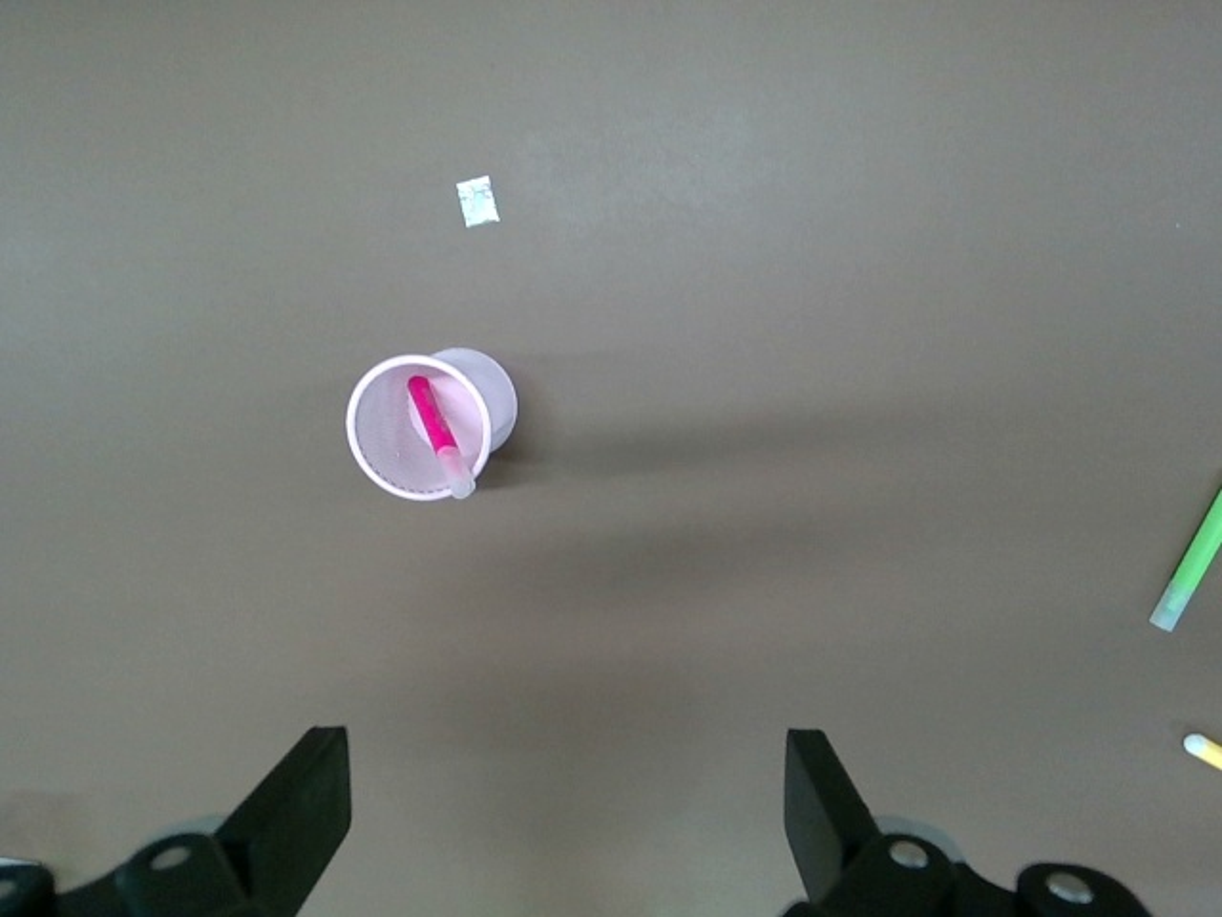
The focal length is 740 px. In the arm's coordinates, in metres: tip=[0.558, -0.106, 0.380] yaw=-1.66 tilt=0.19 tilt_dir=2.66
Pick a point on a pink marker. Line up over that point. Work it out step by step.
Pink marker: pixel (443, 440)
Going straight down, the gripper lands at: (640, 413)
Gap right in the picture ≈ -0.122 m
Gap up in the picture ≈ -0.002 m
Picture right, in the arm's axes = (cos(yaw), sin(yaw)) = (cos(-1.66), sin(-1.66)) = (-0.089, -0.996)
Picture up, in the arm's axes = (-sin(yaw), cos(yaw)) = (0.996, -0.089)
Move = gap right × picture right + gap up × picture up = -0.122 × (-0.089, -0.996) + (-0.002) × (0.996, -0.089) = (0.009, 0.122) m
New position = tip + move = (0.558, -0.106) + (0.009, 0.122) = (0.567, 0.016) m
Distance to move = √(0.009² + 0.122²) = 0.122 m
Lined up before the move (within 0.02 m)? 0.122 ≥ 0.02, so no
